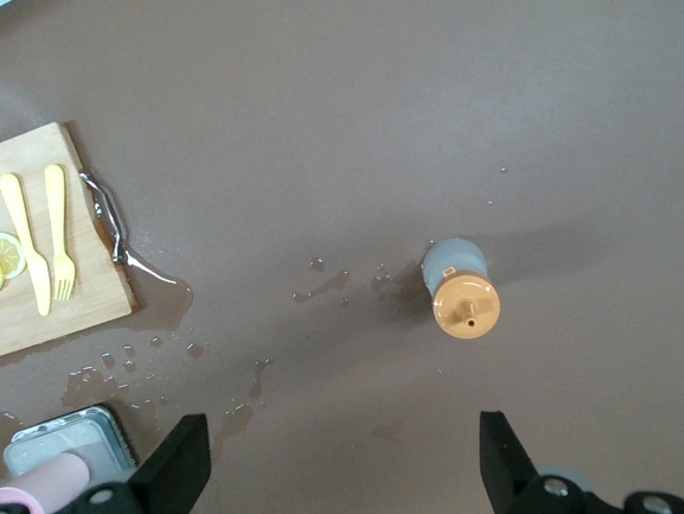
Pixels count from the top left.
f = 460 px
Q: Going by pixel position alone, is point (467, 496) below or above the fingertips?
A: In the frame, point (467, 496) is below the fingertips.
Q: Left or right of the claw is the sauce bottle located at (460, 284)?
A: The answer is right.
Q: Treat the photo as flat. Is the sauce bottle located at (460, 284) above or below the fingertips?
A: The sauce bottle located at (460, 284) appears above the fingertips in the photo.
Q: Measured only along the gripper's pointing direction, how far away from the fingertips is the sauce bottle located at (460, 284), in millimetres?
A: Around 206 mm to go.
